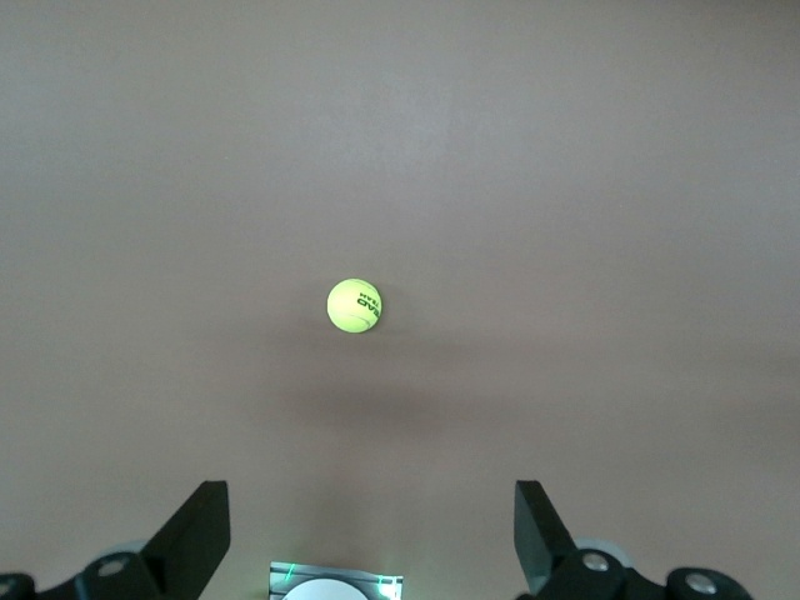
need width of the tennis ball at x=354, y=299

6.2 centimeters

Tell me the distance between the camera and the tennis ball at x=354, y=299.

56.6 centimeters

